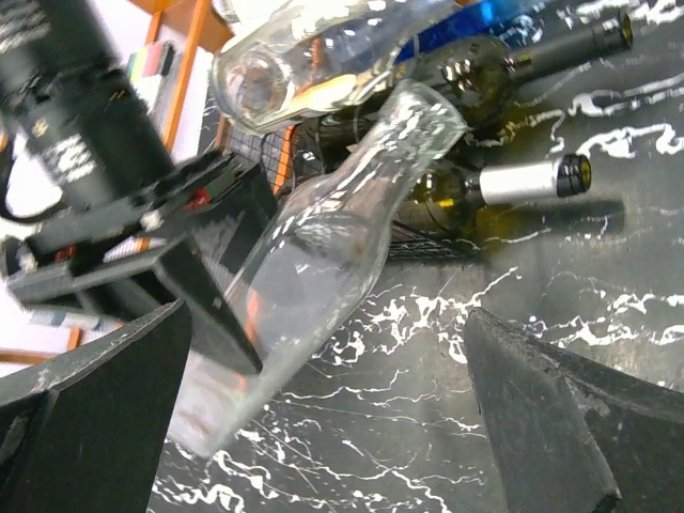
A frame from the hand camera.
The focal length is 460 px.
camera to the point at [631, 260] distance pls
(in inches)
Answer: ~12.7 inches
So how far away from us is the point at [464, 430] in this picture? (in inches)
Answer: ~14.6 inches
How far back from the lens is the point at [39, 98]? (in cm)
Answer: ~19.6 centimetres
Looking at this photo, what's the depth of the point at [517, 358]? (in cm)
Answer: ~10.7 centimetres
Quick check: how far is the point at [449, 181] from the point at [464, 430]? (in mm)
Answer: ~198 millimetres
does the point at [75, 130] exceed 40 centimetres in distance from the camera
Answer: no
